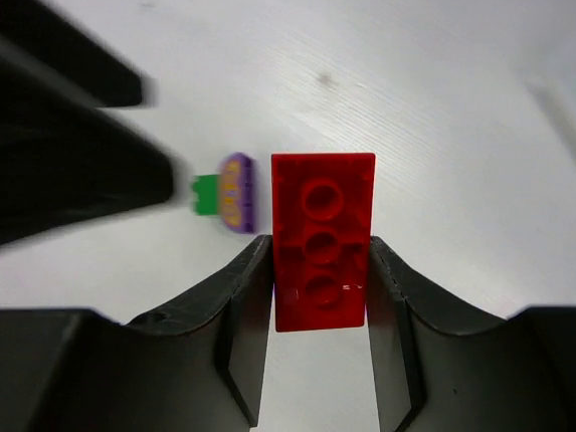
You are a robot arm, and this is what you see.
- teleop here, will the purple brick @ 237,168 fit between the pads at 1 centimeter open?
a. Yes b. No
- b.
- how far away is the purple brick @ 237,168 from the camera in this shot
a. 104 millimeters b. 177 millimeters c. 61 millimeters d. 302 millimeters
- d.
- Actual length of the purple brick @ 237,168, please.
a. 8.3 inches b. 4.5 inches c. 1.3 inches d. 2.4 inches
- d.
